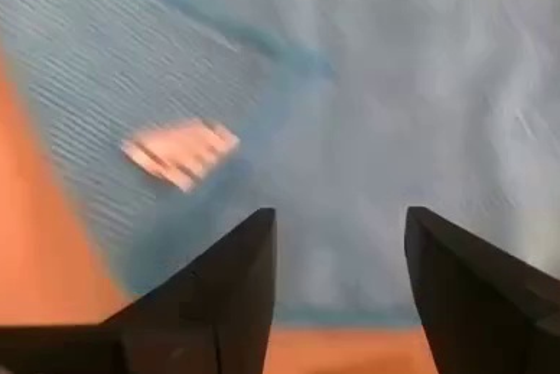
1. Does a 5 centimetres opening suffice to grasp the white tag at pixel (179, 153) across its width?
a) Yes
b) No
a
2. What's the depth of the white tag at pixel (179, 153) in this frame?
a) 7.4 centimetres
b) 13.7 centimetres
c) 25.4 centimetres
b
